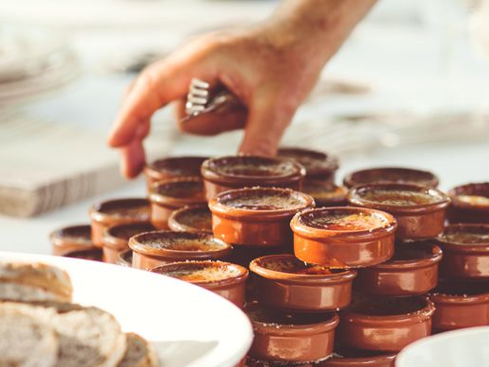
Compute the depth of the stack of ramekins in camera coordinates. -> About 1.32 m
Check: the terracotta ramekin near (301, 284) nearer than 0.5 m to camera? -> No
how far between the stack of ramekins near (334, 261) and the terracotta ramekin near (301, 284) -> About 0.03 m
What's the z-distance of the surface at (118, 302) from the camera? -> About 1.22 m
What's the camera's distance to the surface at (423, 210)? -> About 1.39 m
